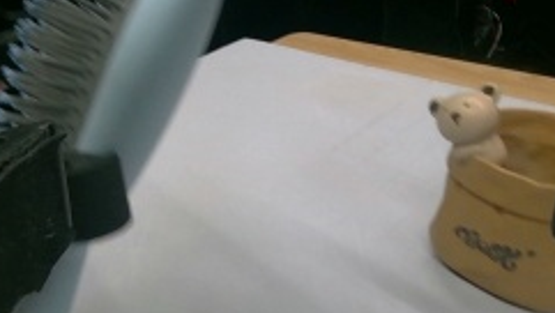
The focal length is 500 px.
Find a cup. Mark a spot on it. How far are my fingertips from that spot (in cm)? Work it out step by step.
Where the fingertips would meet: at (308, 153), depth ≈ 11.2 cm
Cup: at (507, 238), depth ≈ 23.0 cm
Ahead = object depth - fingertip depth = 23.0 - 11.2 = 11.8 cm
Right of the fingertips ≈ 10.2 cm
Down from the fingertips ≈ 4.6 cm
Straight-line distance = √(ahead² + right² + down²) = √(11.8² + 10.2² + 4.6²) = 16.3 cm
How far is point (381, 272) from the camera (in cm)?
28.0
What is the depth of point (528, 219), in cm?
22.0
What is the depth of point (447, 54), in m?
1.680
